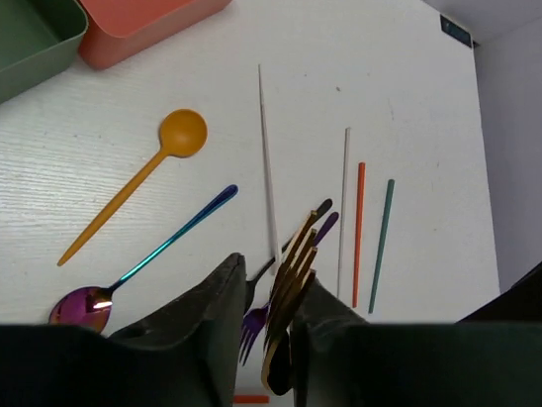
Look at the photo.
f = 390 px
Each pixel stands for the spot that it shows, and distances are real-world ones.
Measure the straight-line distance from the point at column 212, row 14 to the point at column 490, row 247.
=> About 23.8 inches
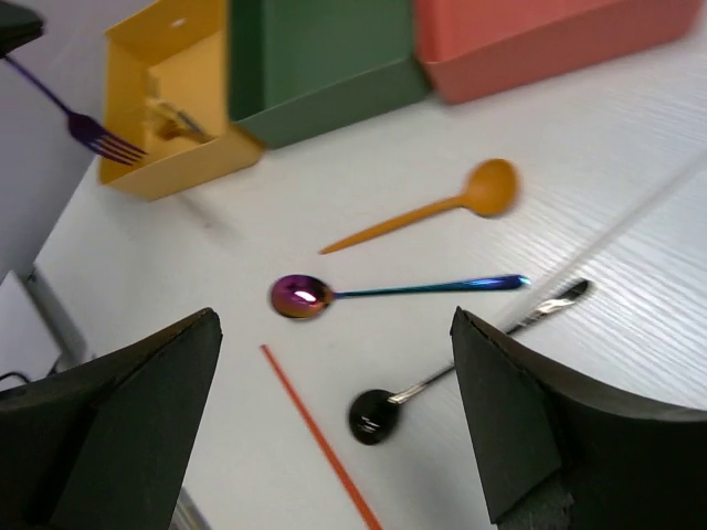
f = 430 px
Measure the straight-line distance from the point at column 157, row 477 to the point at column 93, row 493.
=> About 1.0 inches
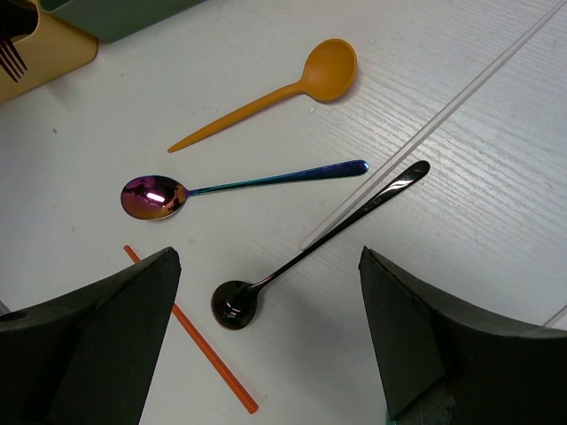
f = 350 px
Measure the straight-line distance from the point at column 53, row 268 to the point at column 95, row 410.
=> About 13.6 inches
